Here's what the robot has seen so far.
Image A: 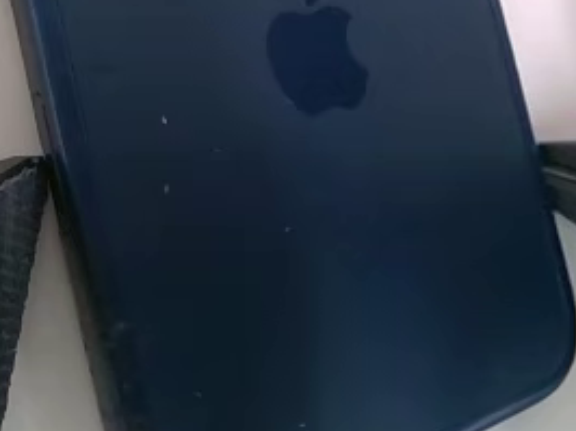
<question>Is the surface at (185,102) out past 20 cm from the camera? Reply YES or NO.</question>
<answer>NO</answer>
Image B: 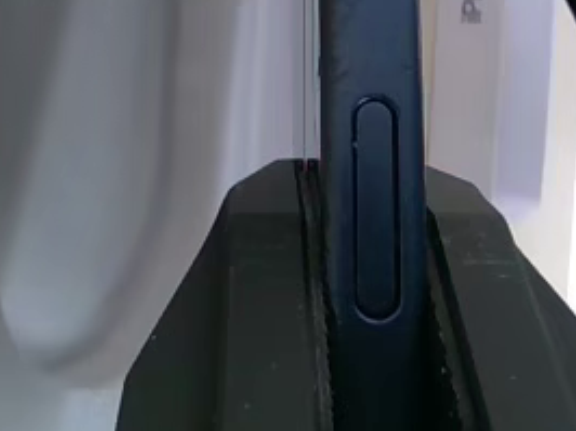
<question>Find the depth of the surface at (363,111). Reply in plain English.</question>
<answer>The camera sees the surface at (363,111) at a depth of 7.1 cm.</answer>
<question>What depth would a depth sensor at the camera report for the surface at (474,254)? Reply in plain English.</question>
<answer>The surface at (474,254) lies at roughly 7.4 cm from the camera.</answer>
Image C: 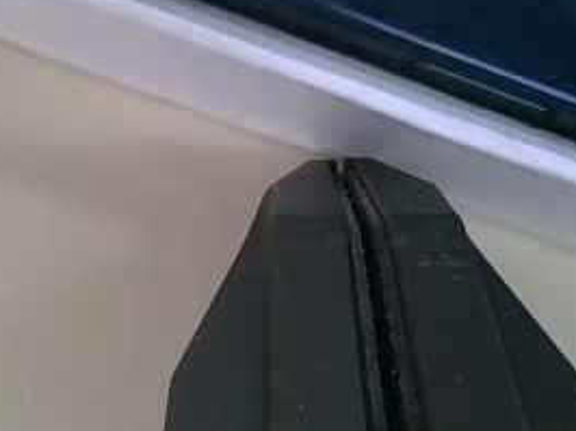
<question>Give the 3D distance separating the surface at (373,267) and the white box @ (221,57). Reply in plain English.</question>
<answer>The surface at (373,267) and the white box @ (221,57) sit about 2.8 cm from each other.</answer>
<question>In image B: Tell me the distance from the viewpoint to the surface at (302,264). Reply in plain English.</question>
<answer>Seen from the camera, the surface at (302,264) lies at a depth of 7.2 cm.</answer>
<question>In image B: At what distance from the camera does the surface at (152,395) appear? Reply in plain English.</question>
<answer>The surface at (152,395) lies at roughly 6.5 cm from the camera.</answer>
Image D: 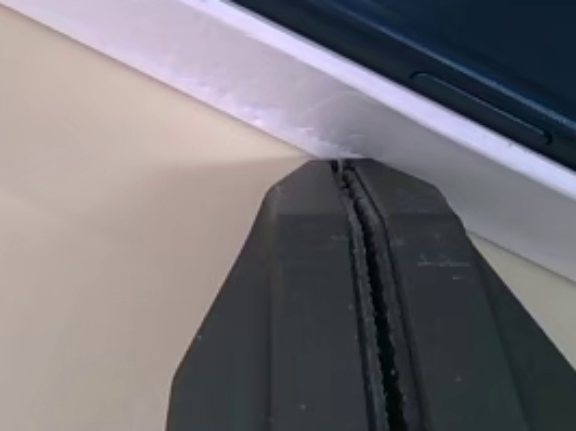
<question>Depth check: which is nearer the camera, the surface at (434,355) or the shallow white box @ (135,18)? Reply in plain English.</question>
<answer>Looking at the surface at (434,355) and the shallow white box @ (135,18), the camera sits closer to the surface at (434,355).</answer>
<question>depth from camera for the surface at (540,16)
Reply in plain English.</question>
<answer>The distance between the lens and the surface at (540,16) is 9.2 cm.</answer>
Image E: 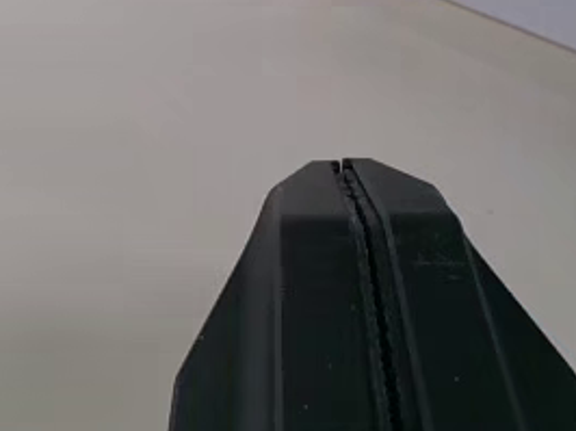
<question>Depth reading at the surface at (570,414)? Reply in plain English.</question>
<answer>The camera is separated from the surface at (570,414) by 6.6 cm.</answer>
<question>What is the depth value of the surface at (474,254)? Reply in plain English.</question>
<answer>The range from the camera to the surface at (474,254) is 7.5 cm.</answer>
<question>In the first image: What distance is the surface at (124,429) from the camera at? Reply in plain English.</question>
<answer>The surface at (124,429) appears at a camera distance of 9.6 cm.</answer>
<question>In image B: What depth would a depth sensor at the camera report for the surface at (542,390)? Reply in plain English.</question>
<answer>Along the camera's viewing axis, the surface at (542,390) is 6.2 cm out.</answer>
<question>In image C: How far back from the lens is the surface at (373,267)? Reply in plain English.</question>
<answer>Along the camera's viewing axis, the surface at (373,267) is 7.3 cm out.</answer>
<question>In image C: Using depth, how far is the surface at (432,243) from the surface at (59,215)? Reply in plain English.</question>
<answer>From the surface at (432,243) to the surface at (59,215) it is 4.6 cm.</answer>
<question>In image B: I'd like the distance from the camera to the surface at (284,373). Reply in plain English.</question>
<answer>Along the camera's viewing axis, the surface at (284,373) is 6.2 cm out.</answer>
